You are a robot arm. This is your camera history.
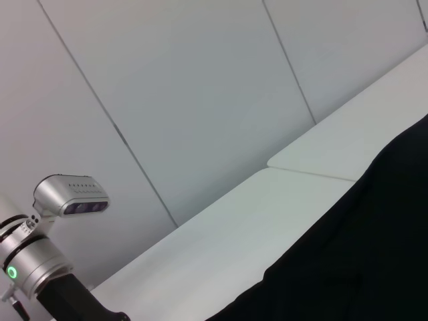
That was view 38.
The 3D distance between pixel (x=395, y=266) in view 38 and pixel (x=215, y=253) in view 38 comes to 28 cm.
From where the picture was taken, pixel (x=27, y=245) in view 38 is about 47 cm away.
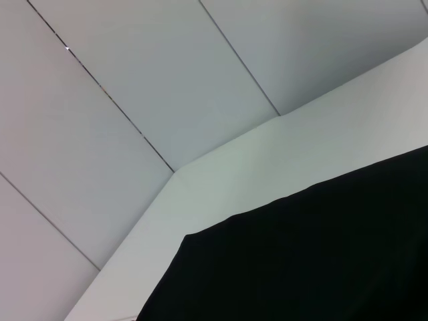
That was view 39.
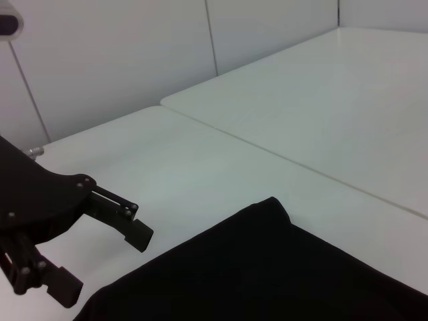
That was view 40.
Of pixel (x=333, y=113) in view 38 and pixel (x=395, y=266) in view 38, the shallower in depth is pixel (x=395, y=266) in view 38.
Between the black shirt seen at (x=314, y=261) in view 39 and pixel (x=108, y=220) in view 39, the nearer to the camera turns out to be the black shirt seen at (x=314, y=261) in view 39.
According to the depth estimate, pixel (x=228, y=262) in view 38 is 57 cm from the camera.
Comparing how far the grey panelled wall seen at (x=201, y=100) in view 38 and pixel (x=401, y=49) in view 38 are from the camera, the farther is pixel (x=401, y=49) in view 38.
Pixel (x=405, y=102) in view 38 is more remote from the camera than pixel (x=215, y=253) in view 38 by 15 cm.
